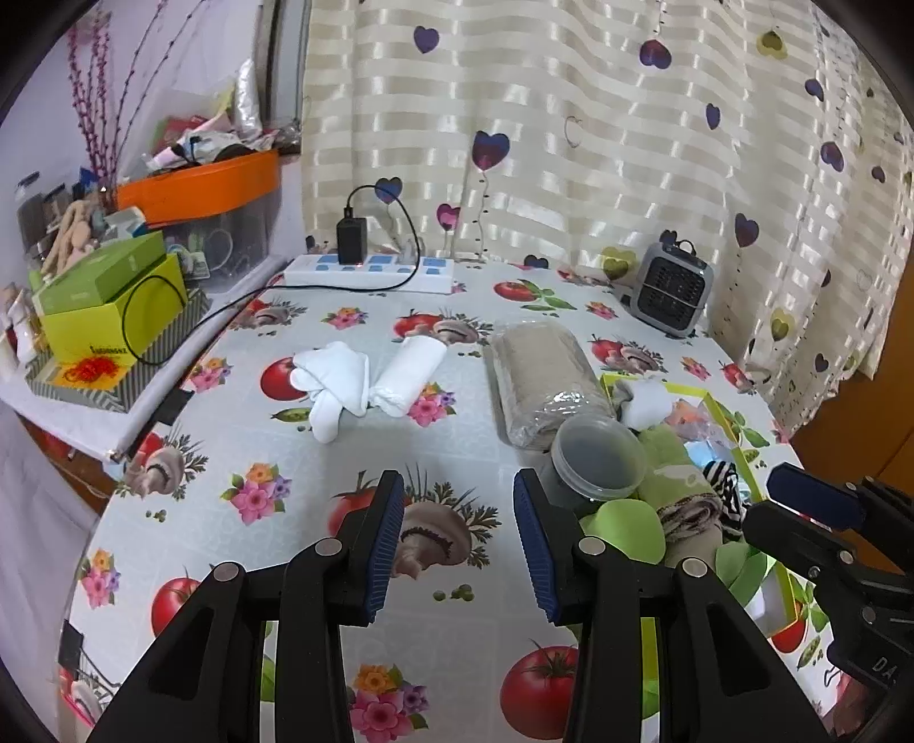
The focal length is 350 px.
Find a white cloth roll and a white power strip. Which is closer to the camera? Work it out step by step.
White cloth roll: pixel (408, 372), depth ~ 32.0 cm
White power strip: pixel (371, 272), depth ~ 47.0 cm
Compare the depths: 32.0 < 47.0
Closer to the camera: white cloth roll
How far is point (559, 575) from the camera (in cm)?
7.0
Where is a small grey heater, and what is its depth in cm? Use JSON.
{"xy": [674, 295], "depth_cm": 45.0}
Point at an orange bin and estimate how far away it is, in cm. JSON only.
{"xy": [199, 189], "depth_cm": 32.7}
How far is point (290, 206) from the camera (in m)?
0.531
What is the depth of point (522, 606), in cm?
19.3
